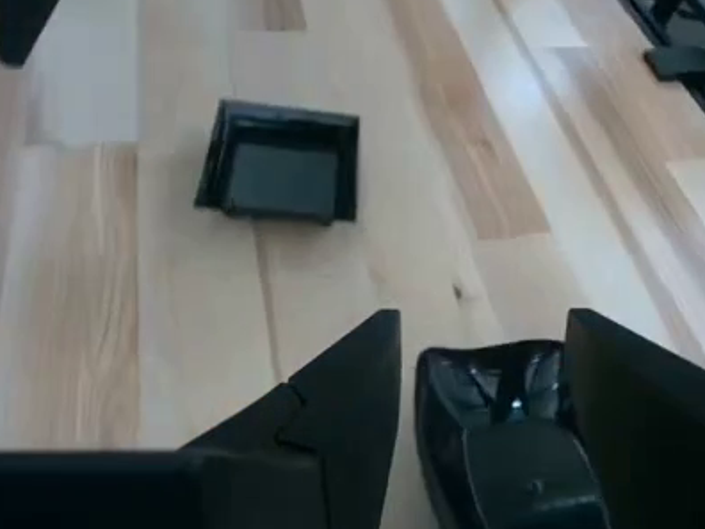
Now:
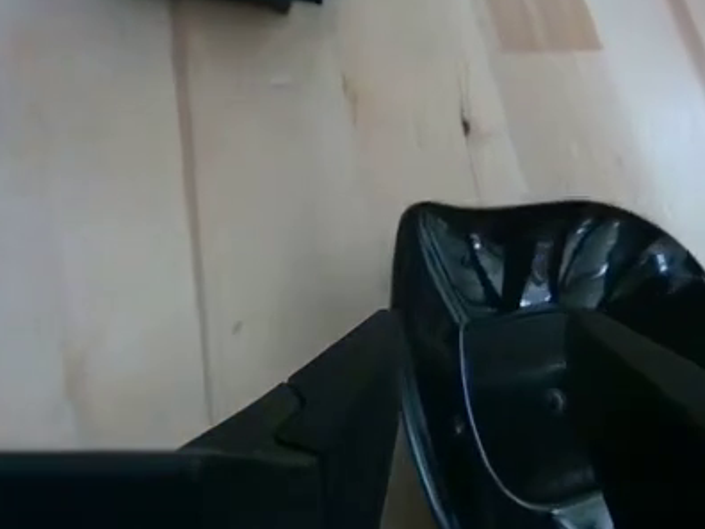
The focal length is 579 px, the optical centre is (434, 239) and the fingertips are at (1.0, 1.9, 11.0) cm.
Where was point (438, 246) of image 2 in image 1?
[445, 376]
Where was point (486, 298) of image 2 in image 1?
[486, 407]
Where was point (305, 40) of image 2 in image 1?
[343, 244]
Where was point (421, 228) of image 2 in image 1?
[431, 366]
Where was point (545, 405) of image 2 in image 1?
[529, 491]
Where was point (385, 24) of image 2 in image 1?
[397, 227]
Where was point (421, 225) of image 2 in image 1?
[430, 364]
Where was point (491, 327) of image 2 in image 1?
[488, 433]
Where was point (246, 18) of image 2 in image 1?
[302, 232]
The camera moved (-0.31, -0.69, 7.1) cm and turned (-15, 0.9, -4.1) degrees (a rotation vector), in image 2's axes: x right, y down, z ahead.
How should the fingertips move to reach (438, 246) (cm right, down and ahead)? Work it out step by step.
Match in image 1: (445, 376)
Lens distortion: small
Corrected for the turn = (445, 376) rotated by (15, -0.9, 4.1) degrees = (431, 222)
Disparity in y = 222 - 246 = -24 px
Pixels from centre = 222 - 239 = -17 px
Depth = (focal length × move down - pixels from centre × move ahead) / disparity = (579 × (-0.69) - (-17) × 7.1) / (-24) = (-399.51 - (-120.7)) / (-24) = -278.81 / (-24) = 11.6 cm
Right of the camera = (x - centre x) × depth / focal length = (438 - 434) × 11.6 / 579 = 0.1 cm
Down from the camera = (y - centre y) × depth / focal length = (246 - 239) × 11.6 / 579 = 0.1 cm
Offset = (right, down, depth) - fingertips = (0.1, 0.1, 11.6) - (1.0, 1.9, 11.0) = (-0.9, -1.8, 0.6) cm
Would closing now pinch that exact spot? maybe
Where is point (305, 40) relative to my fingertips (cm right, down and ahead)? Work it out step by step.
Match in image 1: (343, 244)
Lens distortion: small
Corrected for the turn = (343, 244) rotated by (15, -0.9, 4.1) degrees = (336, 82)
Disparity in y = 82 - 40 = 42 px
Pixels from centre = 82 - 239 = -157 px
Depth = (focal length × move down - pixels from centre × move ahead) / disparity = (579 × (-0.69) - (-157) × 7.1) / 42 = (-399.51 - (-1114.7)) / 42 = 715.19 / 42 = 17.0 cm
Right of the camera = (x - centre x) × depth / focal length = (305 - 434) × 17.0 / 579 = -3.8 cm
Down from the camera = (y - centre y) × depth / focal length = (40 - 239) × 17.0 / 579 = -5.8 cm
Offset = (right, down, depth) - fingertips = (-3.8, -5.8, 17.0) - (1.0, 1.9, 11.0) = (-4.8, -7.7, 6.0) cm
Would closing now pinch that exact spot? no
